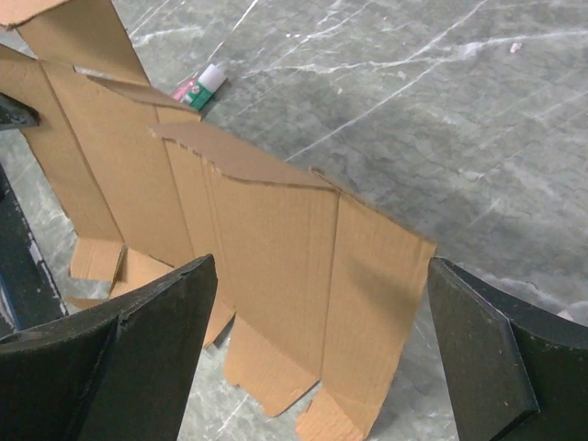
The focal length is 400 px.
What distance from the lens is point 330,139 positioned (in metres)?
0.336

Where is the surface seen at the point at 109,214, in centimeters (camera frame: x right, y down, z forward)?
(-15.6, -0.5, 35.7)

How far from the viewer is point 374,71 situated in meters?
0.332

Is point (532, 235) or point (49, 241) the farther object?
point (49, 241)

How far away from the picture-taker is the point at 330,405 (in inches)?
11.02

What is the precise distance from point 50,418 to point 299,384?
0.246 m

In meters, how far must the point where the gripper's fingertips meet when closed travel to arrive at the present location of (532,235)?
0.172

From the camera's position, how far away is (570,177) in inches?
9.44

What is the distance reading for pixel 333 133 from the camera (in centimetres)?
33.6

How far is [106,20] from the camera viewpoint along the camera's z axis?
22.9 cm

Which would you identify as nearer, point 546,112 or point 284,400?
point 546,112

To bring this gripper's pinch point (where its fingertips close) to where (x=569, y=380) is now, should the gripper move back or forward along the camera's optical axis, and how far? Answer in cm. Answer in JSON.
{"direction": "back", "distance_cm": 9.4}

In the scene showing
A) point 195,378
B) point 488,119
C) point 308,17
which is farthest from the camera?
point 308,17

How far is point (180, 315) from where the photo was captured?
0.120 metres

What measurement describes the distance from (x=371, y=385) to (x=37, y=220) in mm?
457

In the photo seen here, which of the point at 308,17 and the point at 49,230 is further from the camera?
the point at 49,230

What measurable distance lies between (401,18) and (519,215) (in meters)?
0.198

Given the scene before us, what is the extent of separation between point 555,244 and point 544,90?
11.0 cm

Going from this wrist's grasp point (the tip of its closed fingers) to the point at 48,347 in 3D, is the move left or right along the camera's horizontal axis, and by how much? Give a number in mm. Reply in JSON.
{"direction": "left", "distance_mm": 52}

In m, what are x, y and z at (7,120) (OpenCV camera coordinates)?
(-0.203, -0.071, 0.306)

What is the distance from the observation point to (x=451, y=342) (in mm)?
114

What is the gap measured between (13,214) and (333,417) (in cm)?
47.8

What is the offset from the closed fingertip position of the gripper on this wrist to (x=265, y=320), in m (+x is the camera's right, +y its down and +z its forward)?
(-0.031, 0.055, 0.147)

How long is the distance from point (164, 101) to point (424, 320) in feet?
0.704

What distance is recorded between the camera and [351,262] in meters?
0.187

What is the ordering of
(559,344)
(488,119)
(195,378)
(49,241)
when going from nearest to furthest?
(559,344) < (488,119) < (195,378) < (49,241)

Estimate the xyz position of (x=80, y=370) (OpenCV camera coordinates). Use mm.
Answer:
(-38, 27, 75)
